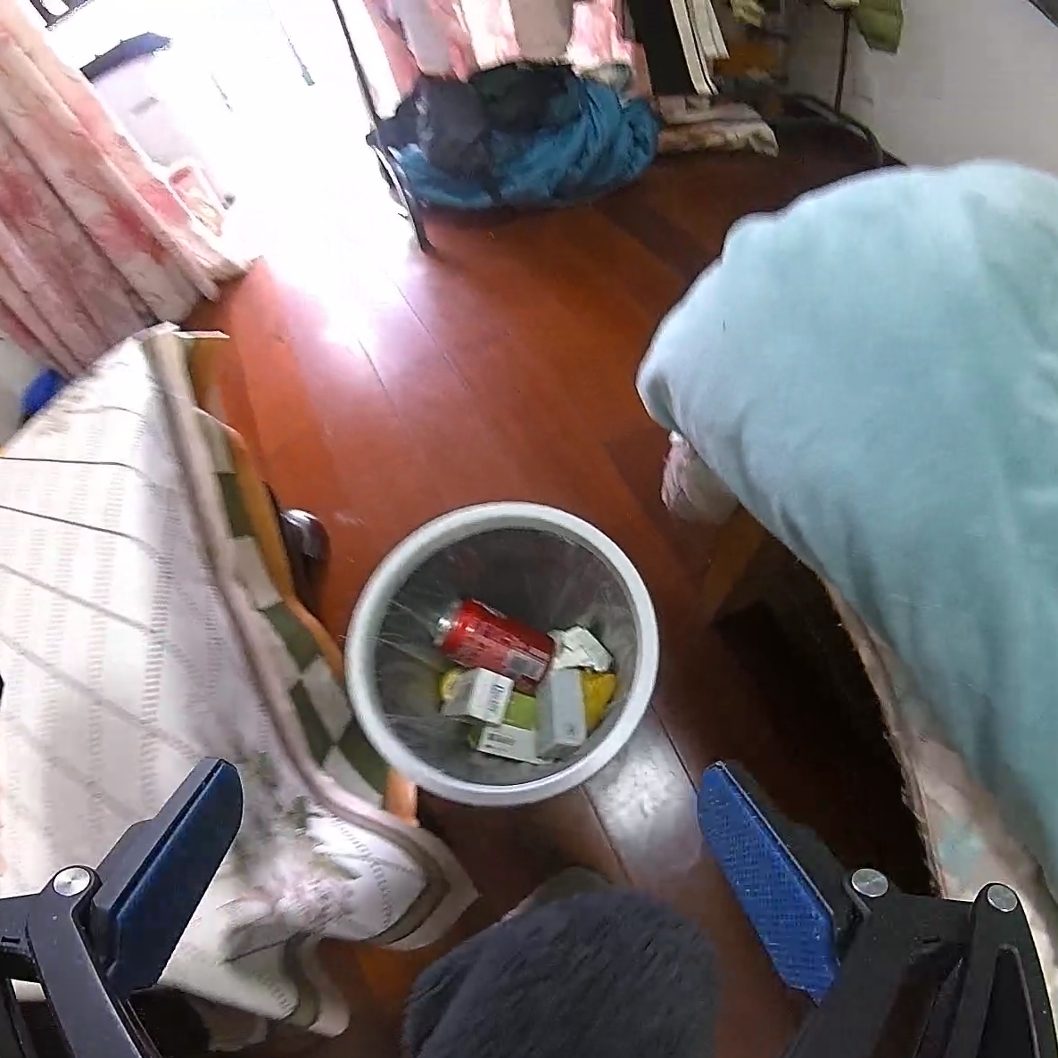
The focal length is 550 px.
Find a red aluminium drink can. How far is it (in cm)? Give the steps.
Pixel: (480, 638)
Endpoints: (439, 619), (546, 670)
Span in pixels = sqrt((546 - 439)**2 + (670 - 619)**2) = 119 px
Actual span ~ 11.4 cm
Depth = focal length * actual span / span in pixels = 550 * 11.4 / 119 = 52.7 cm
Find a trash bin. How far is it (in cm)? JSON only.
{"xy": [540, 566], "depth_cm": 50.0}
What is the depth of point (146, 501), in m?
0.361
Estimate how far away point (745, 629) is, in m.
0.641
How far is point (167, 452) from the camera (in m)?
0.411
